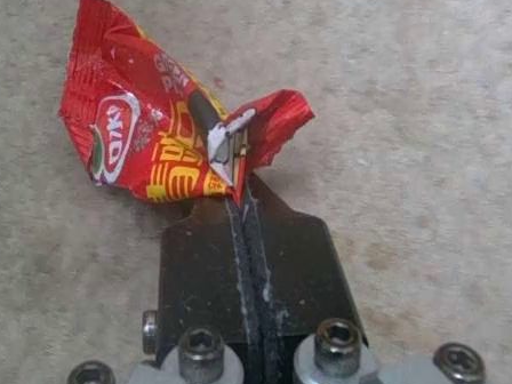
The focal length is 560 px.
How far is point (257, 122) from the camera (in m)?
0.13
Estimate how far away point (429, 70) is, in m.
0.15
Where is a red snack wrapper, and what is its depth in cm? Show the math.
Location: (149, 130)
Endpoints: (67, 75), (259, 167)
Apparent span = sqrt((259 - 67)^2 + (167 - 75)^2) = 213 px
Actual span: about 5.0 cm
Depth = focal length * actual span / apparent span = 560 * 5.0 / 213 = 13.1 cm
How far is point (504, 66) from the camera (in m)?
0.15
